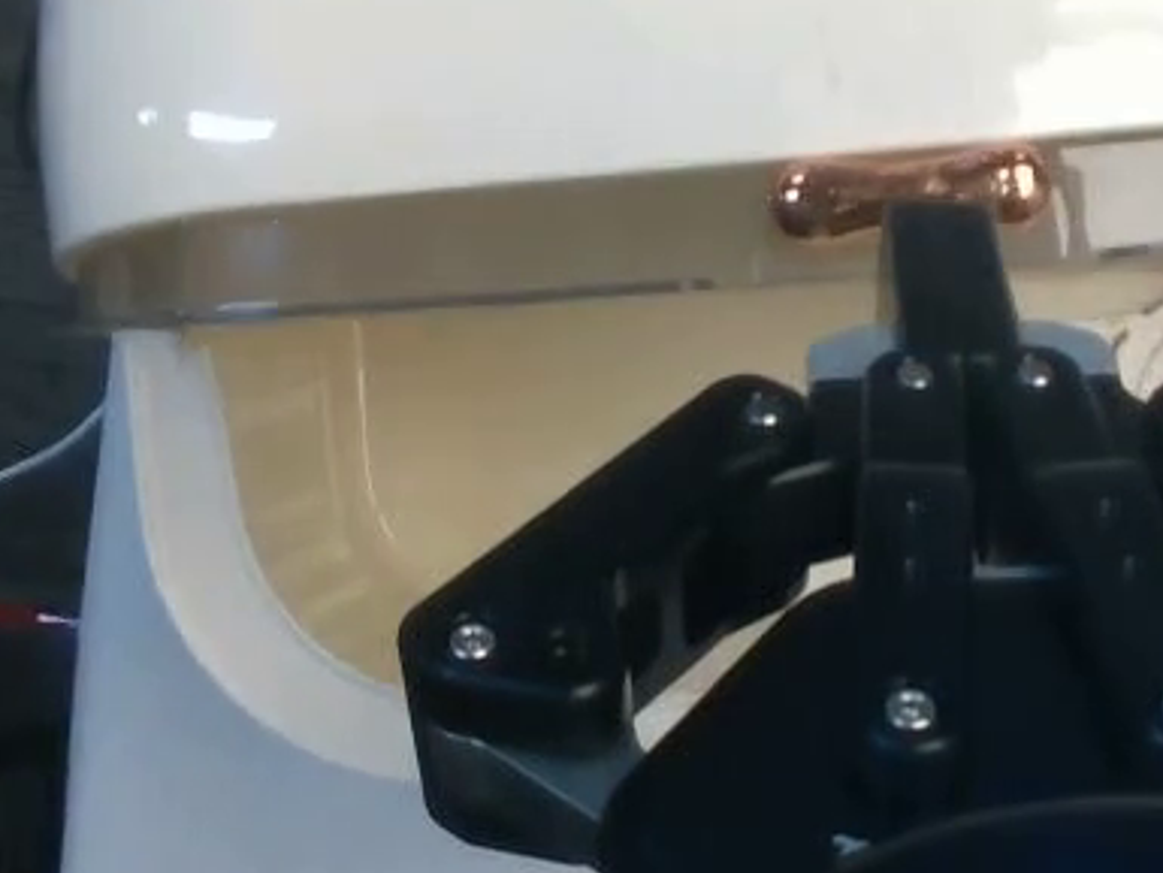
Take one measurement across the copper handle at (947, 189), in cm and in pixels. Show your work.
Real size ≈ 4.3 cm
Endpoints: (771, 203), (1048, 182)
Size in pixels = √((1048 - 771)² + (203 - 182)²) = 278 px
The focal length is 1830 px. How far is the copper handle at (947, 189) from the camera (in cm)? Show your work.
Distance = focal length · real size / size in pixels = 1830 · 4.3 / 278 = 28.3 cm
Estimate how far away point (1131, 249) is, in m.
0.295
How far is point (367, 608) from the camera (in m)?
0.490
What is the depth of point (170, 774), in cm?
58.7
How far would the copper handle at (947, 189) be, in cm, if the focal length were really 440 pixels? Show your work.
Distance = focal length · real size / size in pixels = 440 · 4.3 / 278 = 6.8 cm
